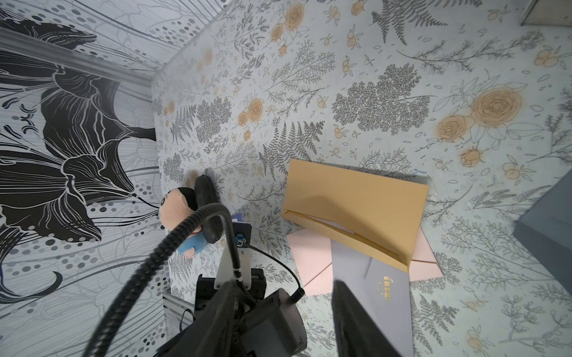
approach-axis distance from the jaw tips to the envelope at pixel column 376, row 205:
18.0 cm
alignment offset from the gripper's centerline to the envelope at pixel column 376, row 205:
Right: 13.2 cm / down: 7.2 cm
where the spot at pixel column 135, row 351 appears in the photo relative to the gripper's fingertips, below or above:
Below
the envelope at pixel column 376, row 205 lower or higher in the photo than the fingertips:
Higher
